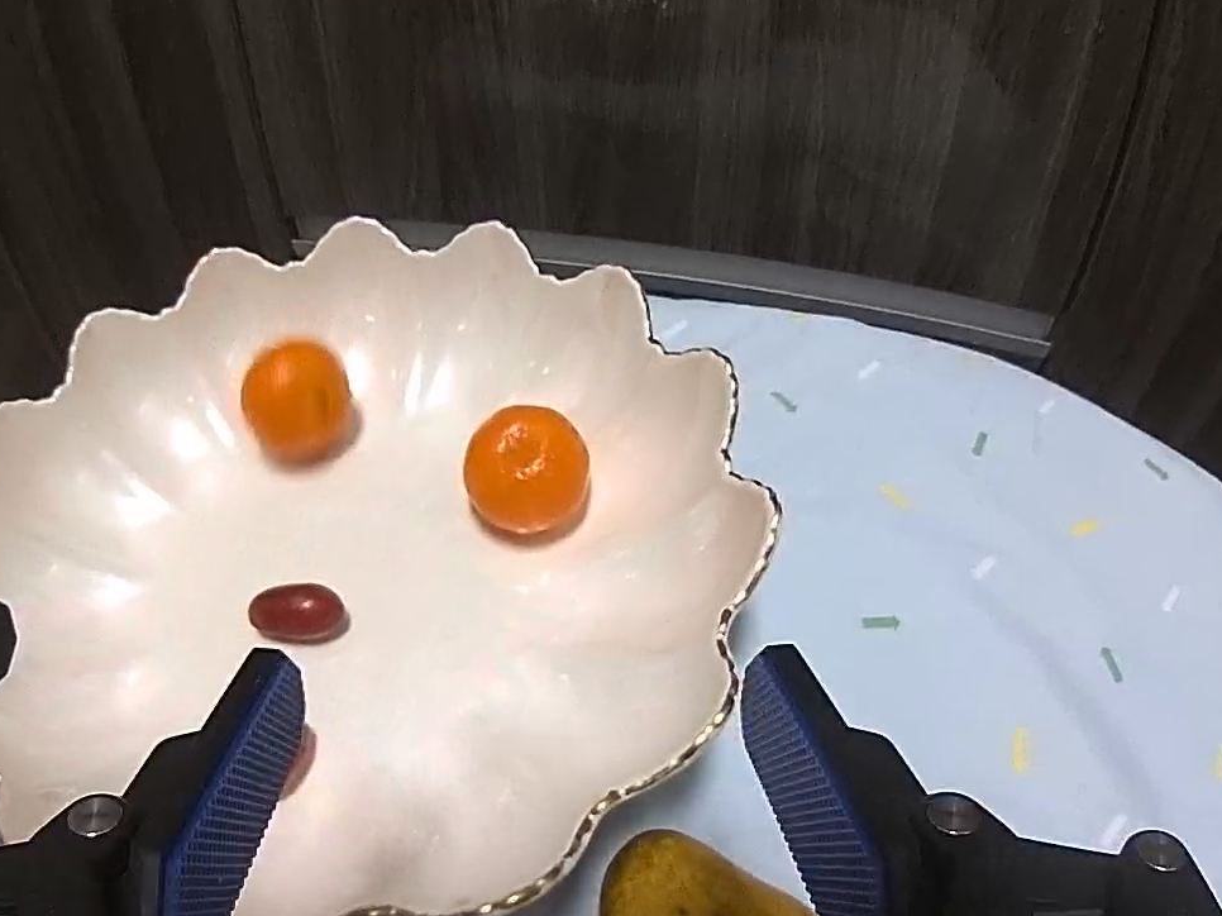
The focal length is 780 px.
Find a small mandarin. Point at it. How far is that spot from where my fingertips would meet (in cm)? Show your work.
Where the fingertips would meet: at (527, 668), depth ≈ 12.9 cm
Small mandarin: at (526, 456), depth ≈ 26.6 cm
Ahead = object depth - fingertip depth = 26.6 - 12.9 = 13.7 cm
Right of the fingertips ≈ 0.1 cm
Down from the fingertips ≈ -3.5 cm
Straight-line distance = √(ahead² + right² + down²) = √(13.7² + 0.1² + (-3.5)²) = 14.1 cm
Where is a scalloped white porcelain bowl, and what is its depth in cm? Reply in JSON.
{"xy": [499, 690], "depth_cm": 24.3}
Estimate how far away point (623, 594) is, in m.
0.256
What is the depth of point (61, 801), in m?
0.179
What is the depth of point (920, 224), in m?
0.439
